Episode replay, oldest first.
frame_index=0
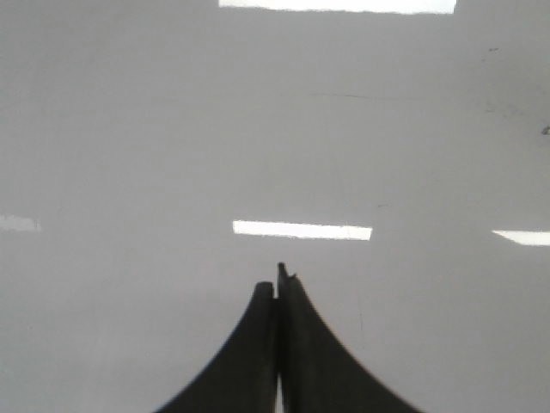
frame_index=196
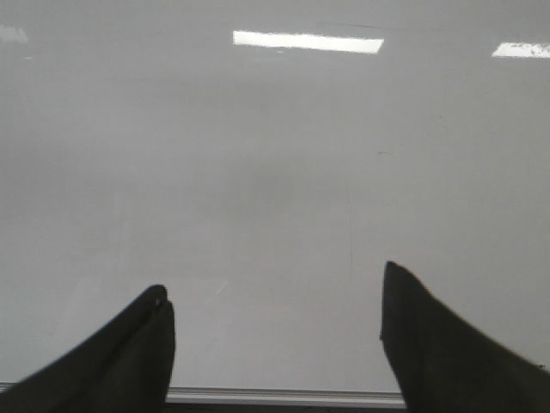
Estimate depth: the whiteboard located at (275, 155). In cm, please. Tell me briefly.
It's 35.5 cm away.
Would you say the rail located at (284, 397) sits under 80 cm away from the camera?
yes
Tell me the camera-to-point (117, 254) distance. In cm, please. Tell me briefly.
That's 38.1 cm.
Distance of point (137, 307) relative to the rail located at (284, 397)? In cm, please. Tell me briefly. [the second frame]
37.2 cm
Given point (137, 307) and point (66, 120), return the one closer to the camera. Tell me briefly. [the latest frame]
Point (137, 307), by the look of it.
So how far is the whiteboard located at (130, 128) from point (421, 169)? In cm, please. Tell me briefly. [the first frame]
Around 25.5 cm, point to point.
